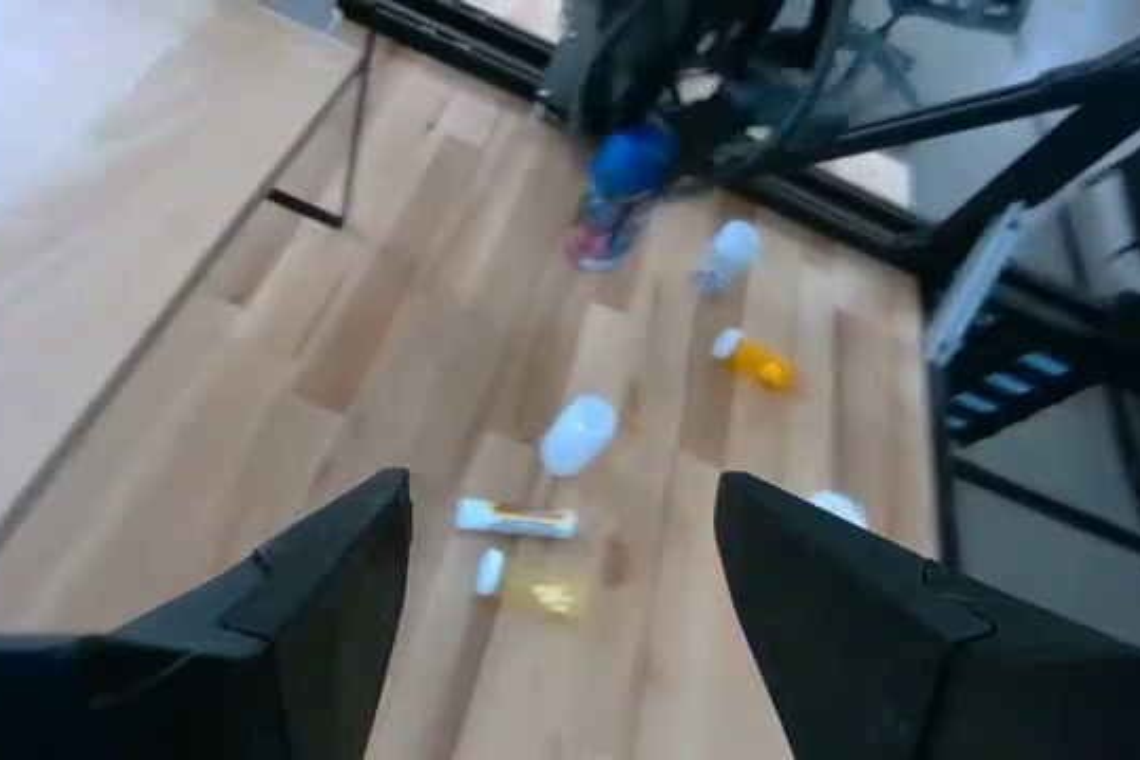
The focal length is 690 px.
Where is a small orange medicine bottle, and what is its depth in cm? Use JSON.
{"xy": [748, 357], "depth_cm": 54.6}
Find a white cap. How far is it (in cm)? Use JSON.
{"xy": [495, 558], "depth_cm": 40.3}
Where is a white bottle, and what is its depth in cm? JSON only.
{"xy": [733, 250], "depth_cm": 54.8}
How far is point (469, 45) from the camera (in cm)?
63.6
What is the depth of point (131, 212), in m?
0.294
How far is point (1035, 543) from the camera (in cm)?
169.3
